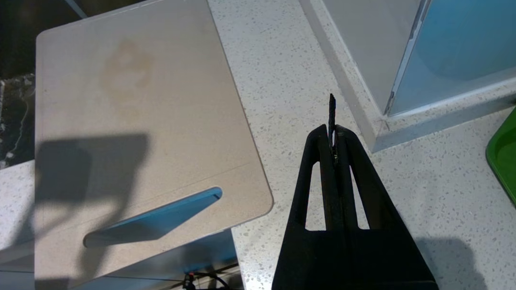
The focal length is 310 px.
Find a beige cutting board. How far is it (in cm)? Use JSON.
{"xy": [146, 140], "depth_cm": 36.4}
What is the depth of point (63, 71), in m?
0.41
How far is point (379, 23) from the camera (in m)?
0.27
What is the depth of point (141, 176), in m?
0.34
